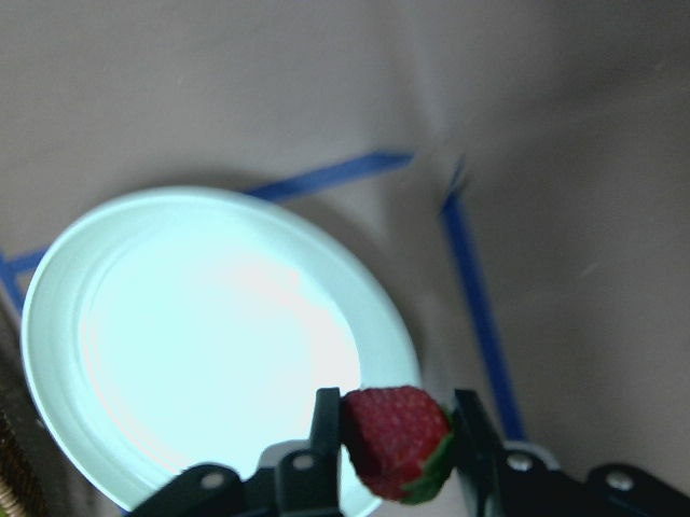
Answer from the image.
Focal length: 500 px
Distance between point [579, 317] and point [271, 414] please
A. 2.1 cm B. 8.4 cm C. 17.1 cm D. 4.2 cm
C
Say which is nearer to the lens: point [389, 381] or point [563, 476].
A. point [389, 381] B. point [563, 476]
B
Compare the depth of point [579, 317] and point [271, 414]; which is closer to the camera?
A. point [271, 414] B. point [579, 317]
B
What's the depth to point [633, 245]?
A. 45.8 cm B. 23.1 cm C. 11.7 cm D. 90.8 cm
B
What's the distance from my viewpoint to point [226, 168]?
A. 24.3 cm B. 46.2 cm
A
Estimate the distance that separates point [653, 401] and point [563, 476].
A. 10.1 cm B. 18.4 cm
B
